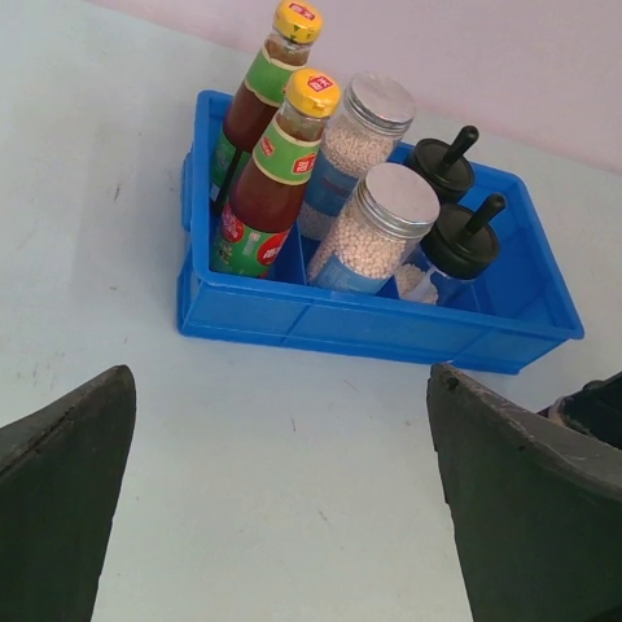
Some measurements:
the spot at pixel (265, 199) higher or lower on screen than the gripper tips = Higher.
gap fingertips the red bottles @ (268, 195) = 0.248 m.
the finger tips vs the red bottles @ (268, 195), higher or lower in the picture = Lower.
